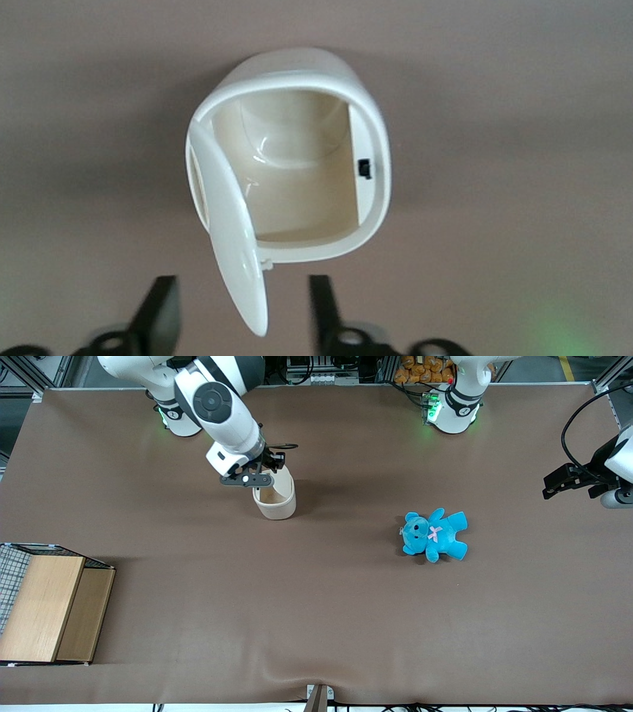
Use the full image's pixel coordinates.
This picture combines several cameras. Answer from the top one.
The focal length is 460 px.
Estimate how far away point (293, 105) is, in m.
0.392
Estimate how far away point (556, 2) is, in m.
0.373
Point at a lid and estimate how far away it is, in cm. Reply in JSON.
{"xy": [235, 248], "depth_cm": 27.7}
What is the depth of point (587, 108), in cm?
40.1
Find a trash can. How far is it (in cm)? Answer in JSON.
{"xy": [371, 188], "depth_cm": 29.7}
